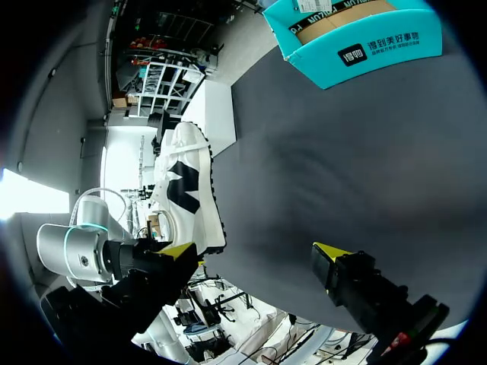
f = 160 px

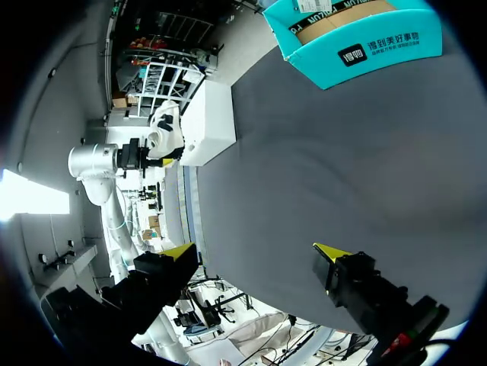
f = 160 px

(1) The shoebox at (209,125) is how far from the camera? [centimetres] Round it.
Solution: ~55 centimeters.
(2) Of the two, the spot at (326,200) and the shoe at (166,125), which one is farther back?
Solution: The shoe at (166,125).
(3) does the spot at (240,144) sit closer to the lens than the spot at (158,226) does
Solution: Yep.
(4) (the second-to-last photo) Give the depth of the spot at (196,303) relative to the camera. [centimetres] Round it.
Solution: ~151 centimeters.
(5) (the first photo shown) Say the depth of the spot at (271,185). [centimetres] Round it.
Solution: ~49 centimeters.
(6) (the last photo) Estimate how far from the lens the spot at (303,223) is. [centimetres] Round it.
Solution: ~41 centimeters.
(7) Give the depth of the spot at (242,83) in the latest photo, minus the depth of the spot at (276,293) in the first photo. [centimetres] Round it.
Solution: 10 centimeters.
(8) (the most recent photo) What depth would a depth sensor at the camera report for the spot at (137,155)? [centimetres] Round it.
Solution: ~37 centimeters.
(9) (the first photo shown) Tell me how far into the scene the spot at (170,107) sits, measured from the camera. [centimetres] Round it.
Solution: ~405 centimeters.
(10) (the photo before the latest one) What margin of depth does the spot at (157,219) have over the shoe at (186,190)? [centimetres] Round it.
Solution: ~352 centimeters.
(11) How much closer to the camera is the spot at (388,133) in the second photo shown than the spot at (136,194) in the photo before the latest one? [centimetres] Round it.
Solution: 112 centimeters.
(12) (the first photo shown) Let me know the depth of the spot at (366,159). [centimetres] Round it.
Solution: ~27 centimeters.
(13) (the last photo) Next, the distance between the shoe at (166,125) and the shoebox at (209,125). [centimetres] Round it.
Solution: ~16 centimeters.
